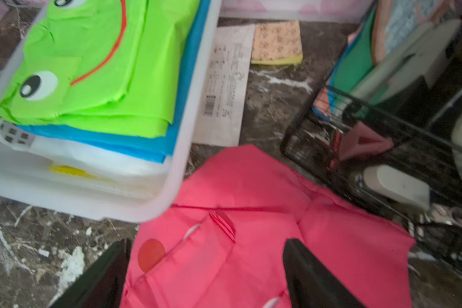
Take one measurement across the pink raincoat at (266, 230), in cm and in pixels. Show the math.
True size ~ 28.2 cm
Edge pixels: (138, 230), (405, 230)
Apparent size = 405 - 138 = 267 px
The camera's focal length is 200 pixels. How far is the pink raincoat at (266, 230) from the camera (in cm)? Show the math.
Distance from the camera = focal length * true size / apparent size = 200 * 28.2 / 267 = 21.1 cm
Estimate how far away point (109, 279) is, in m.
0.08
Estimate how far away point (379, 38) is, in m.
0.23
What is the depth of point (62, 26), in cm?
25.9
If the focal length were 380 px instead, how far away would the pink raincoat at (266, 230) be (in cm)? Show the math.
Distance from the camera = focal length * true size / apparent size = 380 * 28.2 / 267 = 40.1 cm
